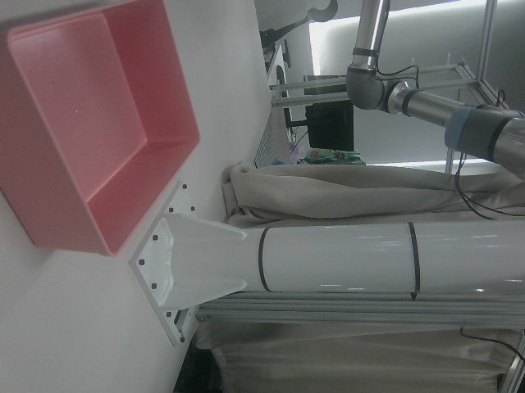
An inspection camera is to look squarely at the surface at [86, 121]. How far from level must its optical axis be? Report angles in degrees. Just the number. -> 90
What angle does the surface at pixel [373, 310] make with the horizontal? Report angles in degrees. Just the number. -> 90
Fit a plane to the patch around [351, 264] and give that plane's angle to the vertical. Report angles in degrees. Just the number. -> 2
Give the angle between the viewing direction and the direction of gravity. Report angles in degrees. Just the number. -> 77
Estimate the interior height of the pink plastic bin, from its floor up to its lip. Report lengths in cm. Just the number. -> 9.7
